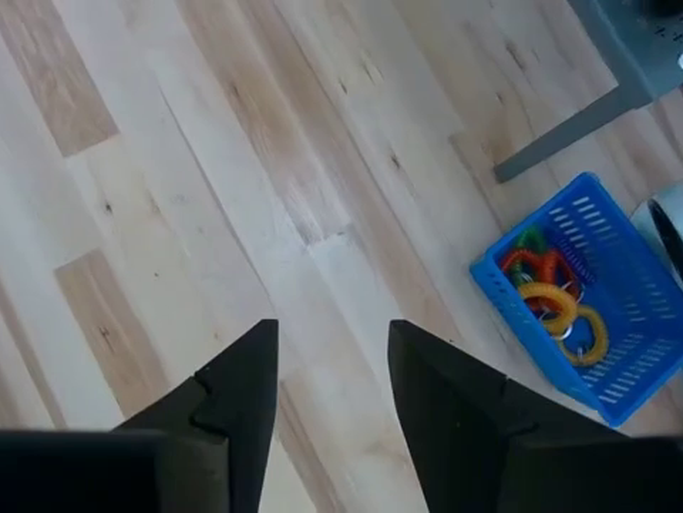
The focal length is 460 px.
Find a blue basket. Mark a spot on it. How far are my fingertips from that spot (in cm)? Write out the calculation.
Where the fingertips would meet: pixel (338, 336), depth ≈ 10.9 cm
Blue basket: pixel (658, 327), depth ≈ 36.7 cm
Forward = object depth - fingertip depth = 36.7 - 10.9 = 25.8 cm
Right of the fingertips ≈ 28.1 cm
Down from the fingertips ≈ 3.7 cm
Straight-line distance = sqrt(forward^2 + right^2 + down^2) = sqrt(25.8^2 + 28.1^2 + 3.7^2) = 38.3 cm
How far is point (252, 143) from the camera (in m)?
0.374
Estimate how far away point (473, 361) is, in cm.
8.1
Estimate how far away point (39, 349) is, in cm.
33.6
